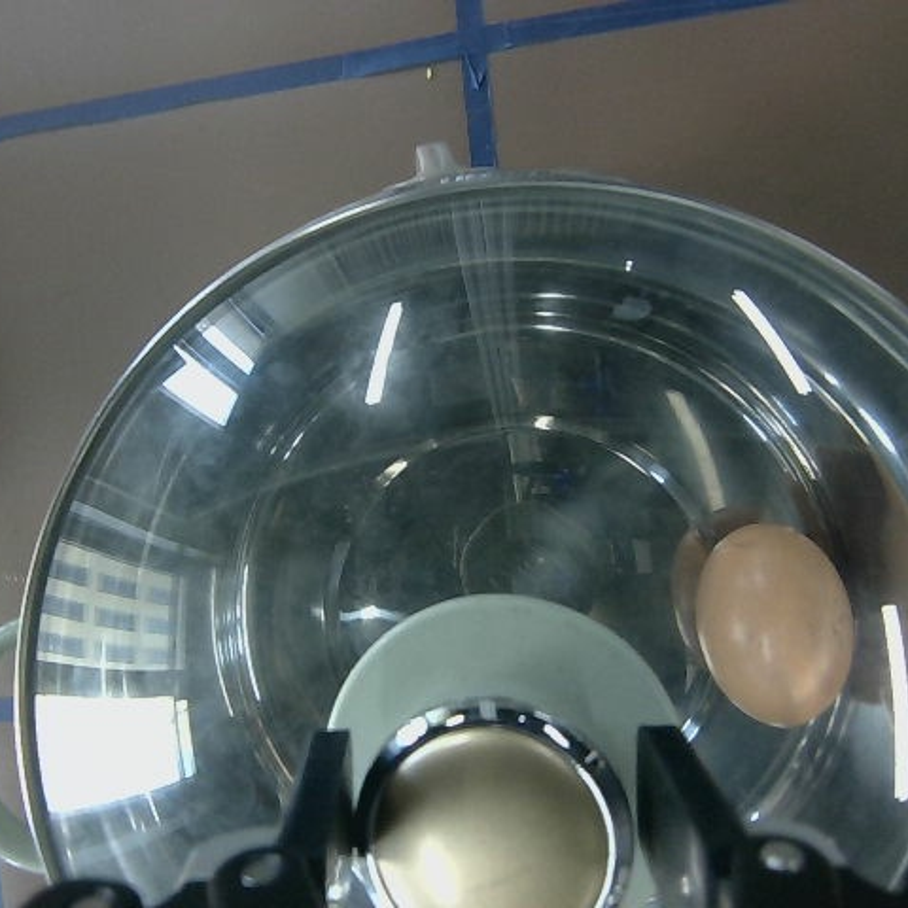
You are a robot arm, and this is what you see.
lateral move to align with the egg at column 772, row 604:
8.3 cm to the right
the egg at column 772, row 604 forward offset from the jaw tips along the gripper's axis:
8.5 cm
